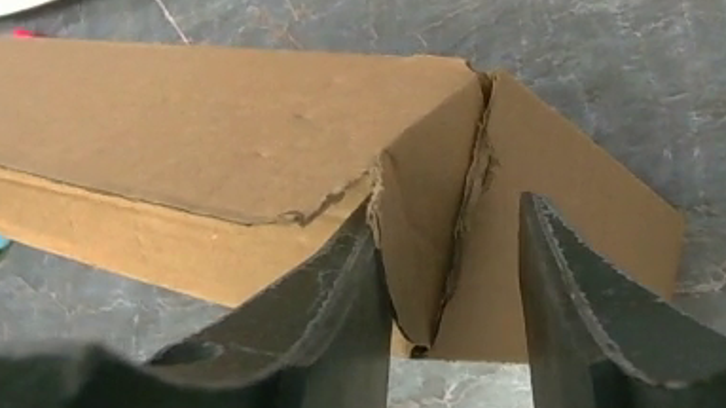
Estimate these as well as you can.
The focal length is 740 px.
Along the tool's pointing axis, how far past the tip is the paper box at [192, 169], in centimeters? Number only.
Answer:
0.8
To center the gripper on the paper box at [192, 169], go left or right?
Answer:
left
